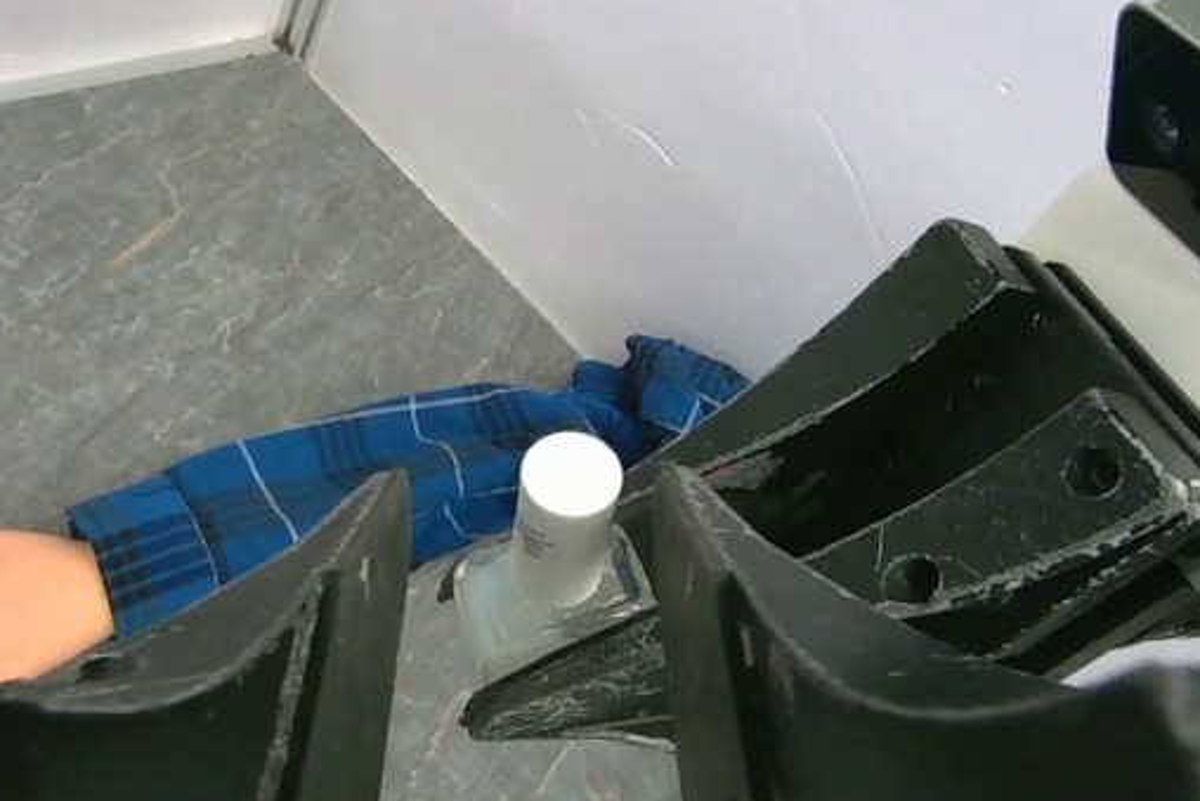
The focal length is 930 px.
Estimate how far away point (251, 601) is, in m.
0.09
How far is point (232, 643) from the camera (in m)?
0.08
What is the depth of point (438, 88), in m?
0.84
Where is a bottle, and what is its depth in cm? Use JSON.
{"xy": [542, 587], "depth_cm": 15.5}
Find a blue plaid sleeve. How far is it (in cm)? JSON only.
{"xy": [180, 532], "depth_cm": 49.6}
